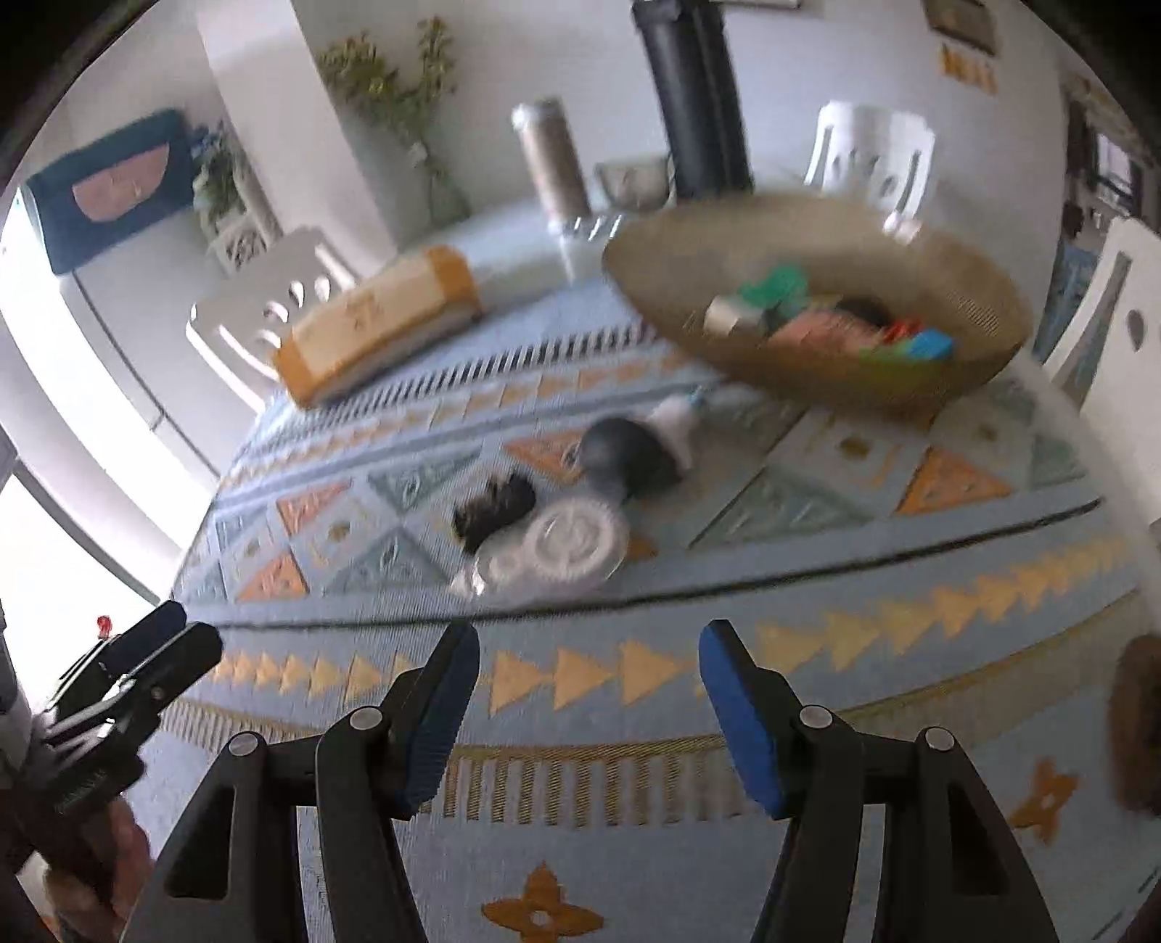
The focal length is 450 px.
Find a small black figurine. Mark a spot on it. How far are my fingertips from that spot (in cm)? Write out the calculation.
Where the fingertips would meet: pixel (588, 638), depth ≈ 12.9 cm
Small black figurine: pixel (506, 502), depth ≈ 20.2 cm
Ahead = object depth − fingertip depth = 20.2 − 12.9 = 7.3 cm
Right of the fingertips ≈ -3.7 cm
Down from the fingertips ≈ -4.3 cm
Total distance = √(ahead² + right² + down²) = √(7.3² + (-3.7)² + (-4.3)²) = 9.2 cm
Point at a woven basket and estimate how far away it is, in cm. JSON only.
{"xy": [691, 253], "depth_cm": 28.1}
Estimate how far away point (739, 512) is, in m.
0.189
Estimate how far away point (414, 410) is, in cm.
30.7
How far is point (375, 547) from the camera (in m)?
0.231
